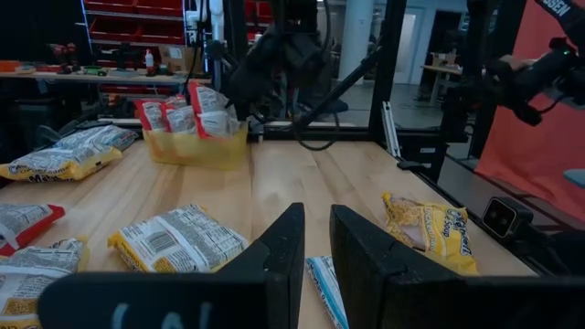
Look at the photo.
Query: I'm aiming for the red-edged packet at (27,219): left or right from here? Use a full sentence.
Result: Relative to my fingers, the red-edged packet at (27,219) is on my left.
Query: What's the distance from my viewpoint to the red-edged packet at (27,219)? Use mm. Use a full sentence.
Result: Measured from the camera, the red-edged packet at (27,219) is 345 millimeters away.
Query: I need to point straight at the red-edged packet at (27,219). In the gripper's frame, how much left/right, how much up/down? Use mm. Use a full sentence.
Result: The alignment correction needed for the red-edged packet at (27,219) in the gripper's frame is 325 millimeters left and 120 millimeters down.
